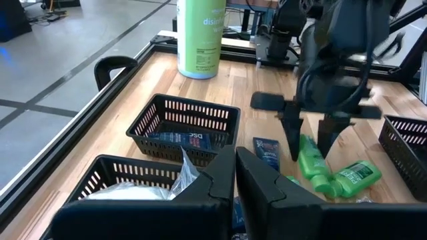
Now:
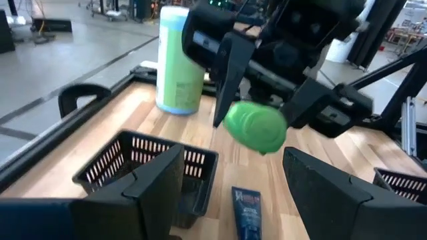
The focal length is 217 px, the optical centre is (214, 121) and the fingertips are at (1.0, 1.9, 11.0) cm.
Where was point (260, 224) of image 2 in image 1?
[278, 162]
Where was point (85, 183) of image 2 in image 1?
[134, 136]
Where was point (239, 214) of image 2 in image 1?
[261, 156]
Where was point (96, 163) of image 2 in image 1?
[140, 121]
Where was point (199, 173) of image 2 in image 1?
[224, 127]
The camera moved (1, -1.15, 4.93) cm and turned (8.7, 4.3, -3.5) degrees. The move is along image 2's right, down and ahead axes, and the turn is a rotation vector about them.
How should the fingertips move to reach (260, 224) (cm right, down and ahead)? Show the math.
Same point in image 1: (278, 162)
Lens distortion: small
Corrected for the turn = (278, 162) rotated by (-8.7, -4.3, 3.5) degrees = (259, 200)
Parallax in y = 200 - 224 = -24 px
Pixels from centre = 200 - 121 = 79 px
Depth = (focal length * move down - pixels from centre * move ahead) / parallax = (217 * (-1.15) - 79 * 4.93) / (-24) = (-249.55 - 389.47) / (-24) = -639.02 / (-24) = 26.6 cm
Right of the camera = (x - centre x) * depth / focal length = (260 - 214) * 26.6 / 217 = 5.6 cm
Down from the camera = (y - centre y) * depth / focal length = (224 - 121) * 26.6 / 217 = 12.6 cm
Offset = (right, down, depth) - fingertips = (5.6, 12.6, 26.6) - (1.0, 1.9, 11.0) = (4.6, 10.7, 15.6) cm
Between the fingers? no
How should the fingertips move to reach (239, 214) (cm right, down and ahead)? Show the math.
Same point in image 1: (261, 156)
Lens distortion: small
Corrected for the turn = (261, 156) rotated by (-8.7, -4.3, 3.5) degrees = (242, 193)
Parallax in y = 193 - 214 = -21 px
Pixels from centre = 193 - 121 = 72 px
Depth = (focal length * move down - pixels from centre * move ahead) / parallax = (217 * (-1.15) - 72 * 4.93) / (-21) = (-249.55 - 354.96) / (-21) = -604.51 / (-21) = 28.8 cm
Right of the camera = (x - centre x) * depth / focal length = (239 - 214) * 28.8 / 217 = 3.3 cm
Down from the camera = (y - centre y) * depth / focal length = (214 - 121) * 28.8 / 217 = 12.3 cm
Offset = (right, down, depth) - fingertips = (3.3, 12.3, 28.8) - (1.0, 1.9, 11.0) = (2.3, 10.4, 17.8) cm
Between the fingers? no
